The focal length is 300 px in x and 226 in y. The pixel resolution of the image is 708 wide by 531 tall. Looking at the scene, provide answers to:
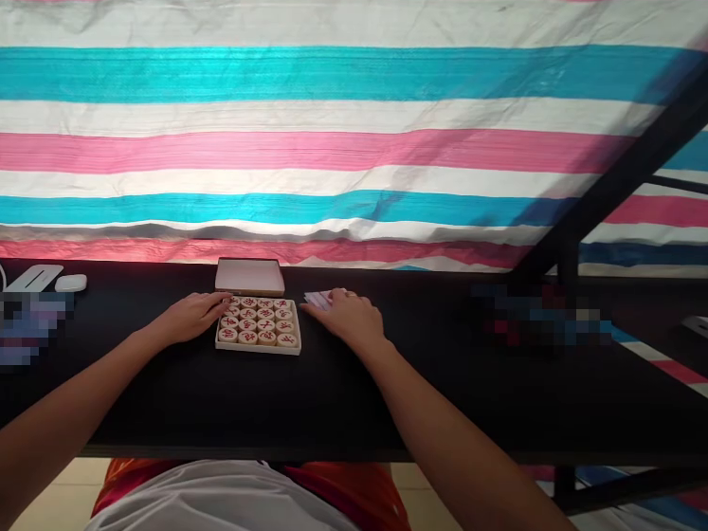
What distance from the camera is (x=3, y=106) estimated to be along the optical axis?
9.39 inches

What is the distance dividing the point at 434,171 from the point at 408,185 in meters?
0.043

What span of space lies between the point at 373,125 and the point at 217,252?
386 mm

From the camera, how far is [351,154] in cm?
49.0

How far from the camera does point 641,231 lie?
89.0cm

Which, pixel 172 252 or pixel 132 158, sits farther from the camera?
pixel 172 252

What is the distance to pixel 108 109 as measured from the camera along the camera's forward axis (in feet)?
0.927

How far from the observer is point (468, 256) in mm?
792

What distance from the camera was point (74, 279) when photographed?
39.7 cm

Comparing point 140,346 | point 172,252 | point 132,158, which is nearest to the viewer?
point 140,346

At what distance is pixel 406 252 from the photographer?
714 millimetres

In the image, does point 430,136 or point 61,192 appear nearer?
point 61,192

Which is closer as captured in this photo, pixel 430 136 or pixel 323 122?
pixel 323 122

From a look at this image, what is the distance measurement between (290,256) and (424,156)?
1.033 ft

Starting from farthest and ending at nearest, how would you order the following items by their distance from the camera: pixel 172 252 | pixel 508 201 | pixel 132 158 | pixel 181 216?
1. pixel 508 201
2. pixel 172 252
3. pixel 181 216
4. pixel 132 158

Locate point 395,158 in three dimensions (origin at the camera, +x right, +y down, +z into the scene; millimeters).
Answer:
(64, -233, 548)

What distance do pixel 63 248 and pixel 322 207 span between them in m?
0.529

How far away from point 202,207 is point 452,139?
417mm

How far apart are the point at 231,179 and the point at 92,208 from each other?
10.17 inches

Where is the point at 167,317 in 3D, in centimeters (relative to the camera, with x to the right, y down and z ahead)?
(-24.1, 10.0, 35.9)

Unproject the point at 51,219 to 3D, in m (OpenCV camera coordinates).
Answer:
(-0.522, -0.102, 0.381)

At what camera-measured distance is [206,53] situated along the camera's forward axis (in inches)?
11.26

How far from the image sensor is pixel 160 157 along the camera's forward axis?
0.365 metres
